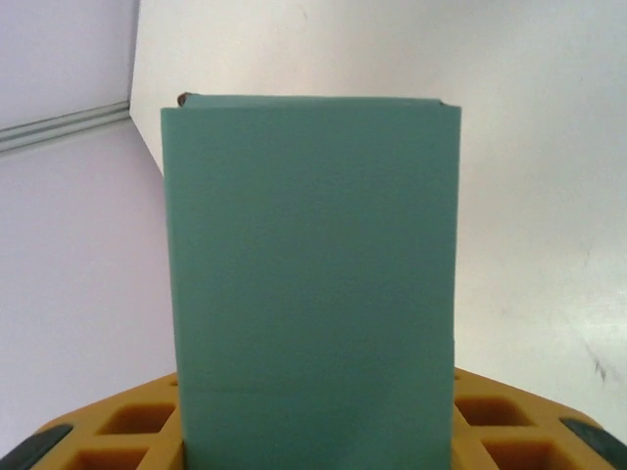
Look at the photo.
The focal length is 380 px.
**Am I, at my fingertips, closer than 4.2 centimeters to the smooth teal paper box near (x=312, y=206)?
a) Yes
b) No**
b

